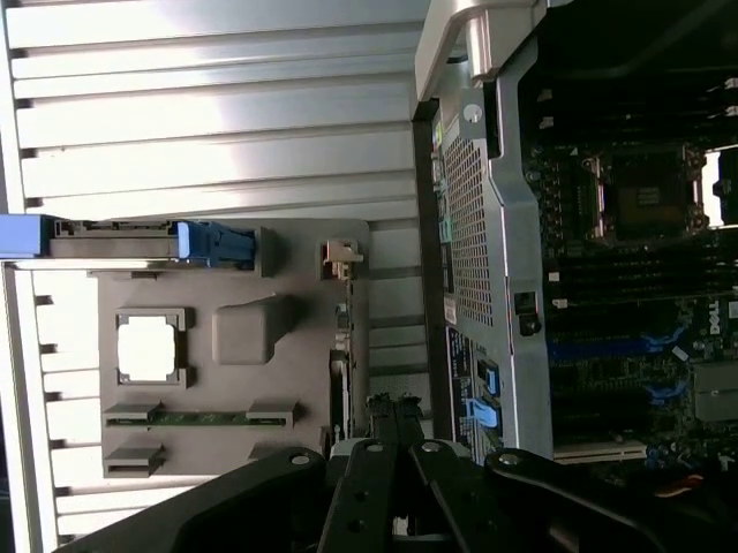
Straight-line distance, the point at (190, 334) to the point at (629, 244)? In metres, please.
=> About 0.354 m.
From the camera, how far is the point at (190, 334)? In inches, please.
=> 14.4 in from the camera.
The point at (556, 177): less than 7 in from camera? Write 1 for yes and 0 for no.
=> 0
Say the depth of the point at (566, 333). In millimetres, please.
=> About 353 mm from the camera.
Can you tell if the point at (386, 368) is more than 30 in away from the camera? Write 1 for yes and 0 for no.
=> 0
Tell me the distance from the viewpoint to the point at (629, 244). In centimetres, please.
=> 35.1 cm from the camera.
